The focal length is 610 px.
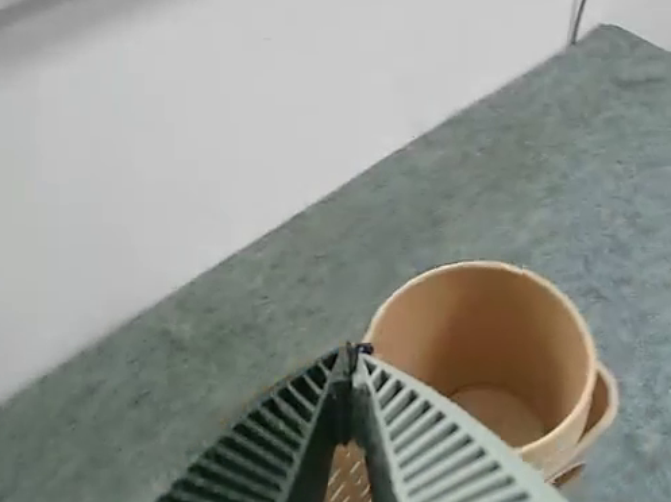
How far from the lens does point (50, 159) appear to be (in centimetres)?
38.8

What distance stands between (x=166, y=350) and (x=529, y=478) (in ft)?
1.325

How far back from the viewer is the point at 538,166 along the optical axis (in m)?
0.517

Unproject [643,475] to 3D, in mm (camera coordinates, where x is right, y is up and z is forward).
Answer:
(173, -127, 332)

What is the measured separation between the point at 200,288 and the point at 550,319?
1.109ft

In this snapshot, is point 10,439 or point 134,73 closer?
point 134,73

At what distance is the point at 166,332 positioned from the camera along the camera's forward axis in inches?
18.49

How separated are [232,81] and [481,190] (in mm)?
220

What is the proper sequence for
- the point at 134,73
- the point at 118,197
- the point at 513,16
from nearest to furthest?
the point at 134,73, the point at 118,197, the point at 513,16

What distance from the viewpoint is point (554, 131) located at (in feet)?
1.788

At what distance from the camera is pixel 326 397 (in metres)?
0.117

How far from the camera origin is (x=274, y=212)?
1.698 feet

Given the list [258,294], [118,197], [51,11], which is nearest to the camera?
[51,11]

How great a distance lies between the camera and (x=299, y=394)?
11.7 cm

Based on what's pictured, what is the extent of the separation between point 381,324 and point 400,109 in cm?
35.9

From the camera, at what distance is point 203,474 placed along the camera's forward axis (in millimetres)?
95

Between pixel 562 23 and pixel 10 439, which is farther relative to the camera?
pixel 562 23

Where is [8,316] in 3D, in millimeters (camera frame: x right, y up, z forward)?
(-221, -45, 429)

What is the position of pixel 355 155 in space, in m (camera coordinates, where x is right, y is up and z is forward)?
(0.018, 0.084, 0.538)

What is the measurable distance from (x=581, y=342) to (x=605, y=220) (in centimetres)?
30.4

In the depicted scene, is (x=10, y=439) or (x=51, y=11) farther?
(x=10, y=439)

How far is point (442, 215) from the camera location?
0.500m

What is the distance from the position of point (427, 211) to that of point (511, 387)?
0.876 feet
